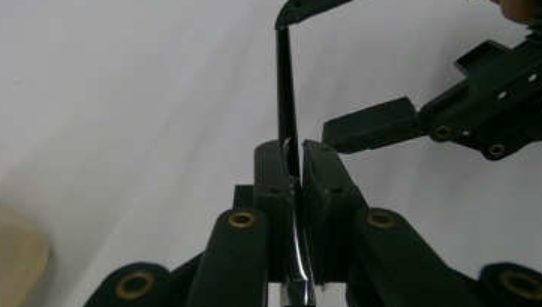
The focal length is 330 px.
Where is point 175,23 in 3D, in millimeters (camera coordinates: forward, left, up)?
(262, 78, 107)

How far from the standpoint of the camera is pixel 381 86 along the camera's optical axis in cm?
23.4

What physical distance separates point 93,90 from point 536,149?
0.310 m

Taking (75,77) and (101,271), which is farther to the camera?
(75,77)

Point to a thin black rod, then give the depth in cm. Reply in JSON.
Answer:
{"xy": [285, 83], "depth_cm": 13.4}

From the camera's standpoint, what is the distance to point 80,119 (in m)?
0.234

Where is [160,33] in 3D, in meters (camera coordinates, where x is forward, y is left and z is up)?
(0.259, 0.090, 0.097)

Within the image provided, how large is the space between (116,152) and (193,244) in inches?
3.43

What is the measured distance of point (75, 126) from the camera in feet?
0.759

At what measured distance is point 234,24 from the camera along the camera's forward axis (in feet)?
0.851

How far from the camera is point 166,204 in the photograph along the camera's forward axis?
20.8 centimetres

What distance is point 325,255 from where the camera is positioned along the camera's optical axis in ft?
0.263

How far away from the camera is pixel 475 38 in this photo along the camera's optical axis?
0.807 ft

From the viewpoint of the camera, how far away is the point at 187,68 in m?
0.246

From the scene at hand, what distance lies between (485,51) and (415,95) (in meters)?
0.078

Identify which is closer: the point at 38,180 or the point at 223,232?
the point at 223,232

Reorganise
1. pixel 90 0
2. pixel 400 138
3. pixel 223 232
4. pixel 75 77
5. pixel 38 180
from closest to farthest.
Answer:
1. pixel 223 232
2. pixel 400 138
3. pixel 38 180
4. pixel 75 77
5. pixel 90 0

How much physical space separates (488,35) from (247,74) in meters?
0.183
